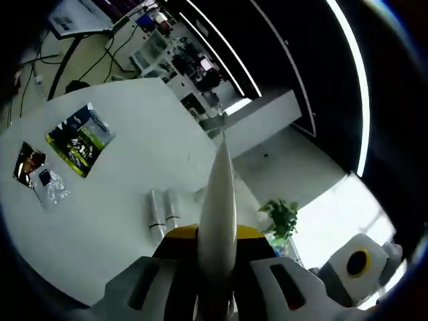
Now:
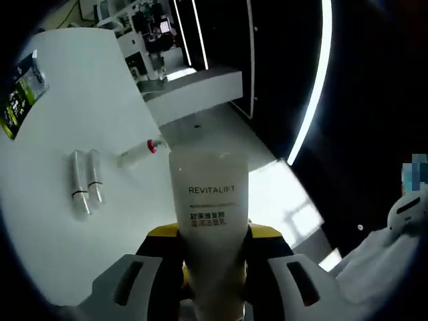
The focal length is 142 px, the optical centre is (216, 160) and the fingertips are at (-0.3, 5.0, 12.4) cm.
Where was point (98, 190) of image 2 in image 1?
[176, 223]
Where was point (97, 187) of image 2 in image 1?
[175, 221]
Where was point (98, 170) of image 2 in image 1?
[176, 206]
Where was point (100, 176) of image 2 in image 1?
[178, 211]
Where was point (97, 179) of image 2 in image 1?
[175, 214]
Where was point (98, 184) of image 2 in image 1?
[176, 218]
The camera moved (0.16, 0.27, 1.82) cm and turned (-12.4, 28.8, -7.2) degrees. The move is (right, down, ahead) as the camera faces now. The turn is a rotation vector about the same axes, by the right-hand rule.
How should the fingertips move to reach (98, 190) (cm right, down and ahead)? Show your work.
Match in image 1: (176, 223)
Lens distortion: too large to triangulate
Depth ≈ 20.6 cm
Right of the camera ≈ -23.5 cm
Down from the camera ≈ 6.0 cm
From the fingertips = (right, down, depth) − fingertips = (-23.5, 6.0, 20.6) − (-0.3, 5.0, 12.4) = (-23.2, 1.0, 8.2) cm
Between the fingers? no
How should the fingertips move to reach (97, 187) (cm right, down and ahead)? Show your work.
Match in image 1: (175, 221)
Lens distortion: too large to triangulate
Depth ≈ 20.6 cm
Right of the camera ≈ -23.7 cm
Down from the camera ≈ 5.4 cm
From the fingertips = (right, down, depth) − fingertips = (-23.7, 5.4, 20.6) − (-0.3, 5.0, 12.4) = (-23.4, 0.4, 8.2) cm
Between the fingers? no
